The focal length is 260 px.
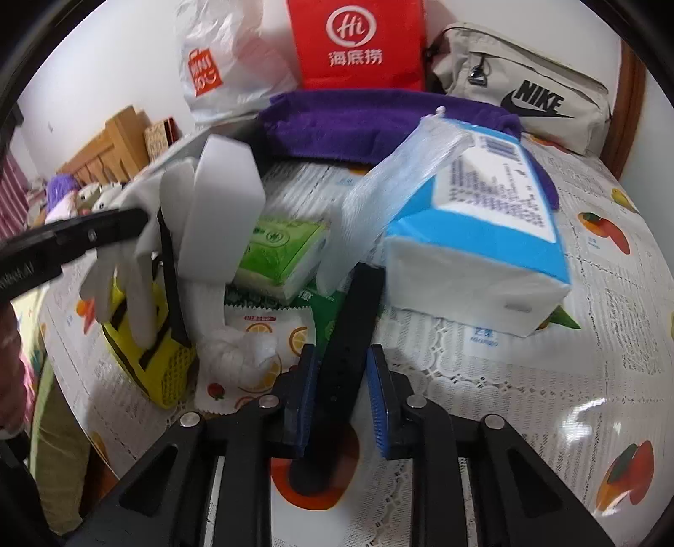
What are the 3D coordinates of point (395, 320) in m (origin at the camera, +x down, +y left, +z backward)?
(0.019, -0.029, -0.138)

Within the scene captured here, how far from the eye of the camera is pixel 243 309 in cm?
13.2

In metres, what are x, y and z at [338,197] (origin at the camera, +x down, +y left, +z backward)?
(-0.074, 0.003, -0.211)

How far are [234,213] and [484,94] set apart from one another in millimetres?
438

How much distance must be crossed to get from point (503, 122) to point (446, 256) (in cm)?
26.6

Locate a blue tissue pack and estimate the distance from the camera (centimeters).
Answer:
[476, 236], 9.4 centimeters

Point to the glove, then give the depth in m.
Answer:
(138, 252), 0.098 m

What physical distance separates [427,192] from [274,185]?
173mm

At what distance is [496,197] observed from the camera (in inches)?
4.18

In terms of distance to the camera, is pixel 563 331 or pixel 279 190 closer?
pixel 563 331

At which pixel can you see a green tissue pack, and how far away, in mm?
[282, 252], 136 mm

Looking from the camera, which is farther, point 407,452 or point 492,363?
point 492,363

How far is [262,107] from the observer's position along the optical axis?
1.330ft

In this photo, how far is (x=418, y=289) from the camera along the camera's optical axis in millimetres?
121

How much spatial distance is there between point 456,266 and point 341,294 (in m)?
0.065

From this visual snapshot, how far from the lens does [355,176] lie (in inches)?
8.98

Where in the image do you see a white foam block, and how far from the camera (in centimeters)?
(223, 210), 9.5 centimeters

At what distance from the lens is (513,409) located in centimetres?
10.2

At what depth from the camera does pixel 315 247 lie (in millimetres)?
149

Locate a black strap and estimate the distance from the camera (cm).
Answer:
[349,332], 12.6 cm

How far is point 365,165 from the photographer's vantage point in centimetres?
23.5

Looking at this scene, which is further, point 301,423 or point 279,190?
point 279,190
